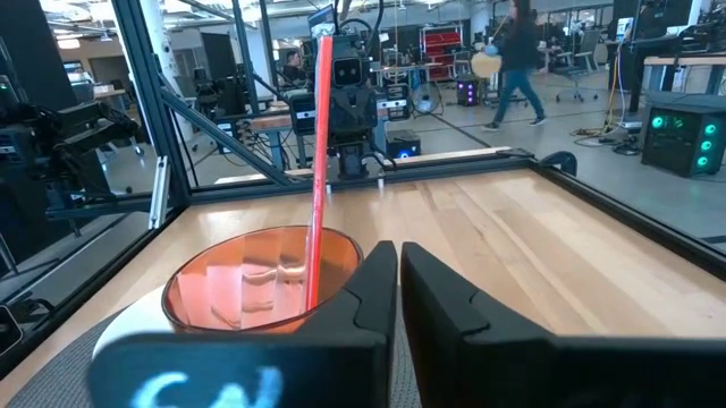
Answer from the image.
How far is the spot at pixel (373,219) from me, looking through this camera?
64.0 centimeters

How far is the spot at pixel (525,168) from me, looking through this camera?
80.1 centimeters

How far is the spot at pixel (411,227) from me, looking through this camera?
59.0 centimeters

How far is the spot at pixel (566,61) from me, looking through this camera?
426.3 centimeters

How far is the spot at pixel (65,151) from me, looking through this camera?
66.3 centimeters

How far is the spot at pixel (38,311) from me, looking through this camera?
44.5 centimeters

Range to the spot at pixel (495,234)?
52.0 centimeters

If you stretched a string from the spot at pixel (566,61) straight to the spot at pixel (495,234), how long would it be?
466.4 centimeters

